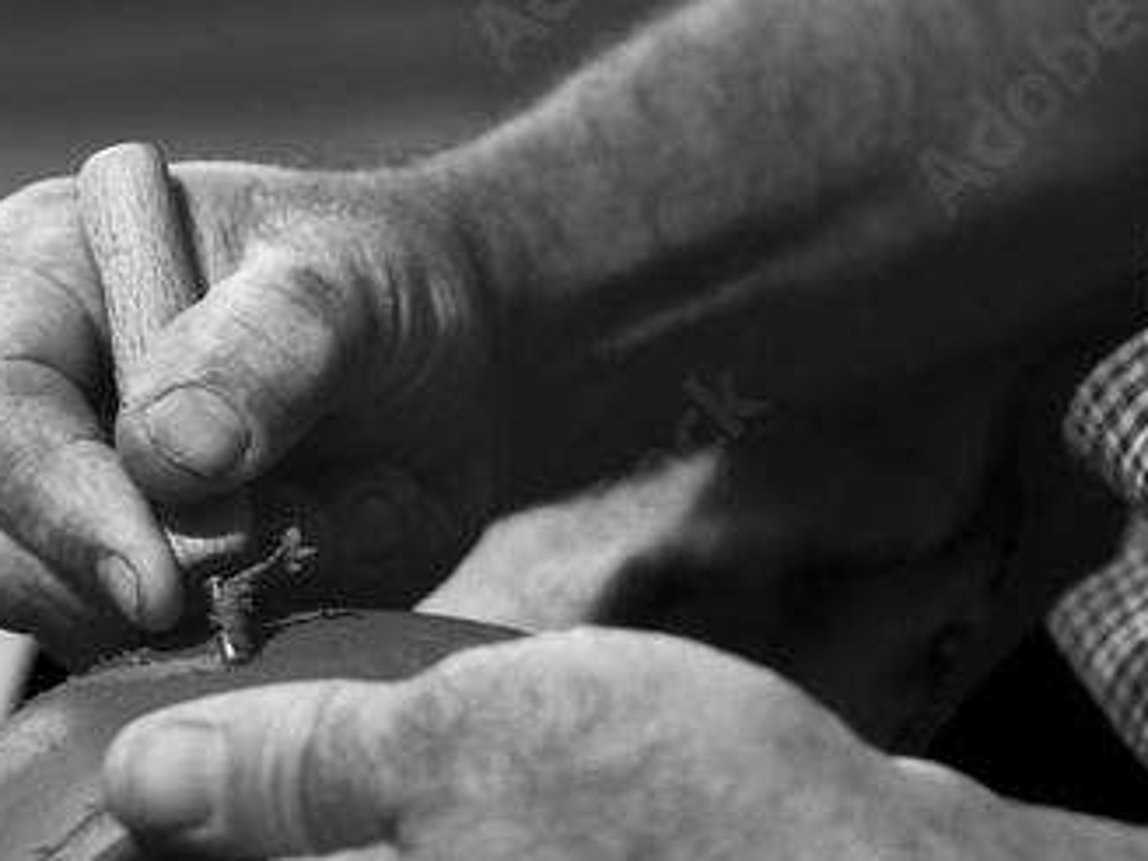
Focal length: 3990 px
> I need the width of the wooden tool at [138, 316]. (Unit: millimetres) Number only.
19
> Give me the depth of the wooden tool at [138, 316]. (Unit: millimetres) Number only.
792
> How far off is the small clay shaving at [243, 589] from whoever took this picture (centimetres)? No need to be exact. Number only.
75
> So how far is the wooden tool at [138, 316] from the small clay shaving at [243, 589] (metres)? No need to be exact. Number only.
0.08
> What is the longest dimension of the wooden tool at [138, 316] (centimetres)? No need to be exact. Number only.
10
